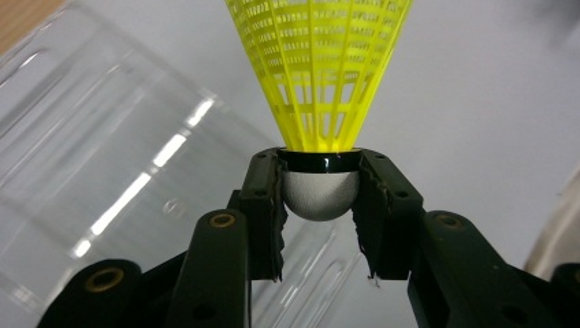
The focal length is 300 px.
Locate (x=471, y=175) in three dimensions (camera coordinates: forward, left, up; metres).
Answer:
(0.300, -0.184, -0.011)

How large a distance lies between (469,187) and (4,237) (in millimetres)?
414

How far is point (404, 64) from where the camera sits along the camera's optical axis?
12.21 inches

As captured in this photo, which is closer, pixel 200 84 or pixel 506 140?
pixel 200 84

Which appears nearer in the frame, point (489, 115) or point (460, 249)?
point (460, 249)

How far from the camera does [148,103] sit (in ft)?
0.878

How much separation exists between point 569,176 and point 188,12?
431mm

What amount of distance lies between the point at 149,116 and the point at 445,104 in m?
0.292

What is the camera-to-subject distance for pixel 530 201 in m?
0.304

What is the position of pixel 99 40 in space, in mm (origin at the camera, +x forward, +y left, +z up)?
(270, 175, 114)

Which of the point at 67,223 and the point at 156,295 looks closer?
the point at 156,295

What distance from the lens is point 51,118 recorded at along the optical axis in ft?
0.832

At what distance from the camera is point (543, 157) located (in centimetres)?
31.5

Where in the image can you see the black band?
[319, 161]

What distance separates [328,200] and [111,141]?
23.9cm

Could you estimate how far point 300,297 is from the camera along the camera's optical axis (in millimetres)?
257

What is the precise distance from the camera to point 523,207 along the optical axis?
302 millimetres

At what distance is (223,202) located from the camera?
10.29 inches
